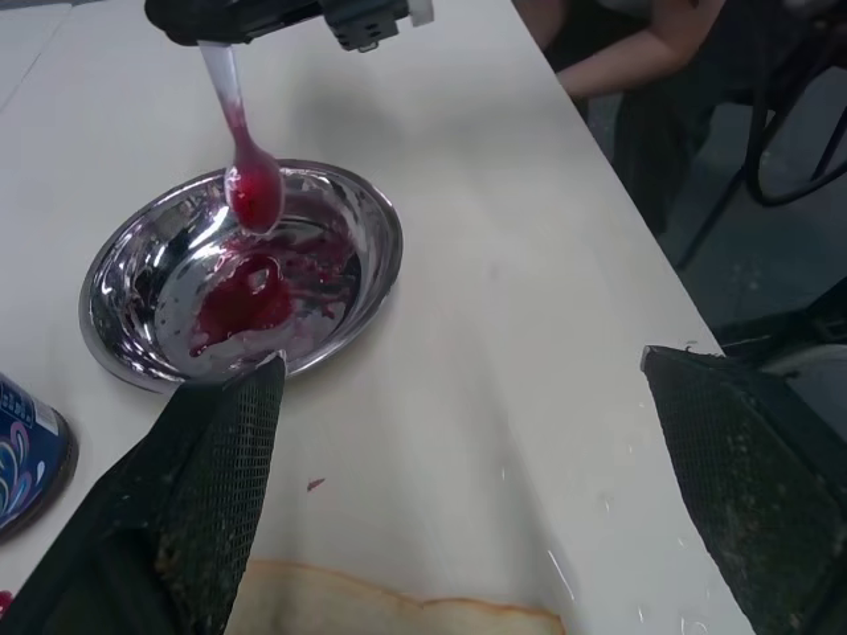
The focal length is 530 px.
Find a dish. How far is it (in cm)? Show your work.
Position in the image: (359, 218)
Endpoints: (81, 292), (401, 254)
Span in pixels = √((401 − 81)² + (292 − 254)²) = 322 px
Actual span ≈ 13.7 cm
Depth = focal length × actual span ÷ span in pixels = 530 × 13.7 ÷ 322 = 22.5 cm
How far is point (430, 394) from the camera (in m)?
0.21
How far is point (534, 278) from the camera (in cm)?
23.9
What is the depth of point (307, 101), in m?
0.35
